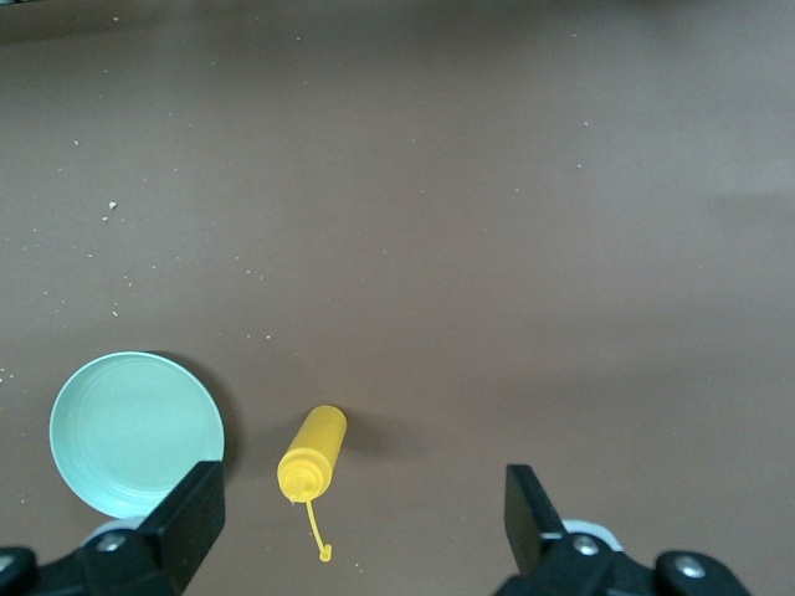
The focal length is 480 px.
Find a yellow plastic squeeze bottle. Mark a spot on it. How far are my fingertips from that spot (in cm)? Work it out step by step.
Where the fingertips would meet: pixel (368, 475), depth ≈ 16.4 cm
Yellow plastic squeeze bottle: pixel (304, 472), depth ≈ 41.1 cm
Ahead = object depth - fingertip depth = 41.1 - 16.4 = 24.7 cm
Right of the fingertips ≈ -7.1 cm
Down from the fingertips ≈ 8.8 cm
Distance = √(ahead² + right² + down²) = √(24.7² + (-7.1)² + 8.8²) = 27.2 cm
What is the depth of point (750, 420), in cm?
54.8
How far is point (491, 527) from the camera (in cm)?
56.6
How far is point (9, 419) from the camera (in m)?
0.566
